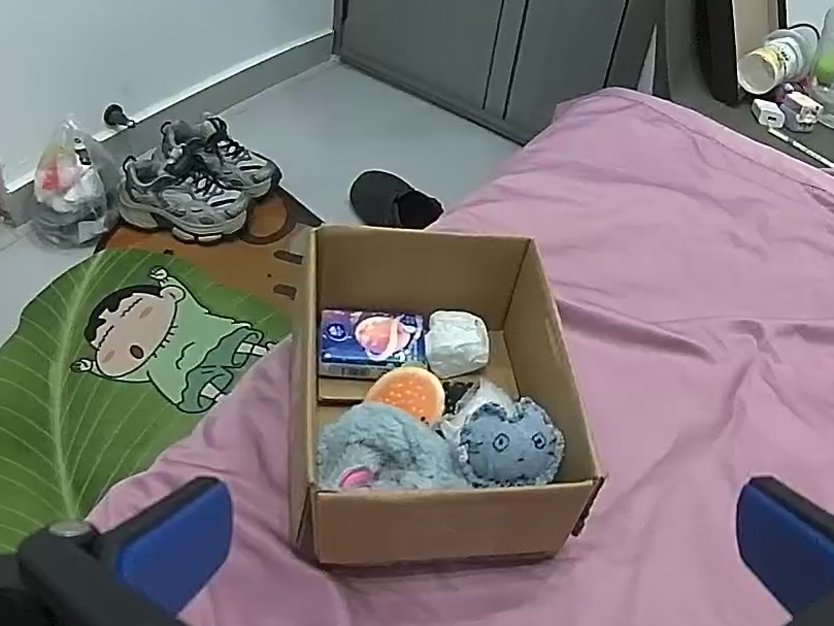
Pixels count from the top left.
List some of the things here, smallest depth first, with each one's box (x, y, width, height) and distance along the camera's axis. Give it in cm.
1. blue plush toy: [316, 402, 153, 88]; 42.5 cm
2. blue plush toy: [456, 397, 108, 90]; 42.6 cm
3. orange round plush: [366, 366, 79, 59]; 49.8 cm
4. blue snack box: [318, 309, 109, 71]; 52.2 cm
5. white plastic package: [426, 310, 65, 70]; 53.5 cm
6. brown cardboard box: [289, 226, 314, 340]; 55.1 cm
7. gray sneaker: [120, 149, 129, 95]; 123.8 cm
8. gray sneaker: [163, 116, 117, 84]; 131.8 cm

